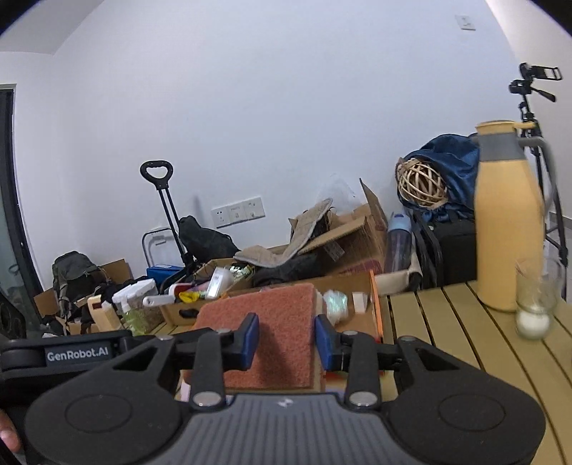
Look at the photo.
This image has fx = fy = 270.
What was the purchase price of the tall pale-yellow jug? The price of the jug cannot be determined from the photograph.
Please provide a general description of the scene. The photograph shows a cluttered indoor space with pale walls, viewed from behind a black gripper. A reddish-brown, textured object is positioned near the gripper, and a slatted surface holds a tall yellow jug and a clear glass vessel. Behind these are cardboard boxes, bags, a coil of rope and assorted items.
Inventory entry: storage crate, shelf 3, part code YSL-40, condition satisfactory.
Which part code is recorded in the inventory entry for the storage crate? Part code YSL-40.
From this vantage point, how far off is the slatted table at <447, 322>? ~37.0 cm
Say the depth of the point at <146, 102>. ~107.4 cm
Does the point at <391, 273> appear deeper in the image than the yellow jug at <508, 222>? Yes
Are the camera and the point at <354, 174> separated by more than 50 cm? Yes
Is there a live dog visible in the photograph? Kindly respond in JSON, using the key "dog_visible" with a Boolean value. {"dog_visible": false}
